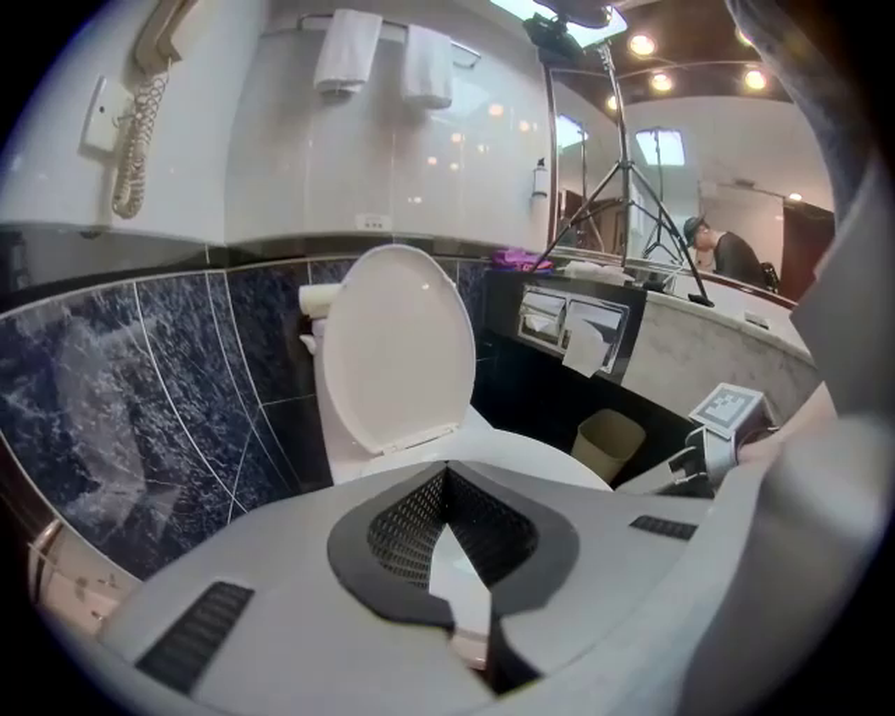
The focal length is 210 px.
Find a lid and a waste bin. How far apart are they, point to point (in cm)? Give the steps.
Lid: pixel (399, 347), depth ≈ 45.6 cm
Waste bin: pixel (607, 441), depth ≈ 71.4 cm
Offset in the image plane ≈ 86.6 cm
Depth offset = 71.4 − 45.6 = 25.8 cm
Distance = √(offset in the image plane² + depth offset²) = √(86.6² + 25.8²) = 90.4 cm
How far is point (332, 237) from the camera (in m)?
0.481
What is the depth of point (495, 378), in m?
0.989
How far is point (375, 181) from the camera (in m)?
0.471
